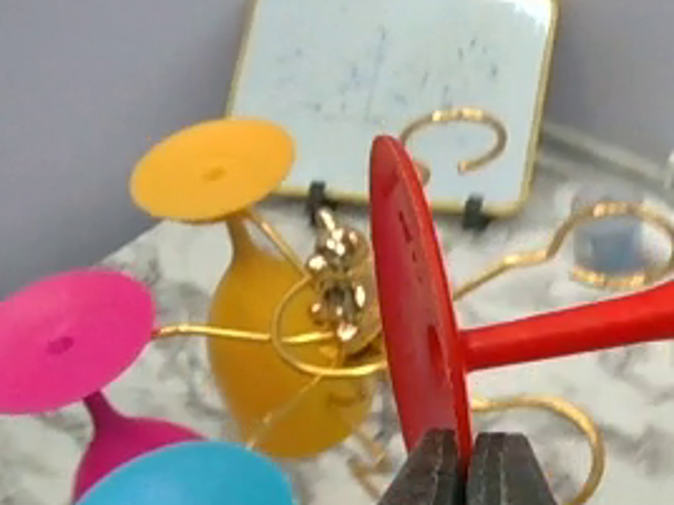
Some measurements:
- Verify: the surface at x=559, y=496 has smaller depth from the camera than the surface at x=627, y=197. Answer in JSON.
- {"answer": true}
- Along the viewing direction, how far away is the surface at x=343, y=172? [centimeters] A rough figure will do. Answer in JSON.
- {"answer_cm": 91}
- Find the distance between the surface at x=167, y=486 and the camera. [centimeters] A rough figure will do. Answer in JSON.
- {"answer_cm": 33}
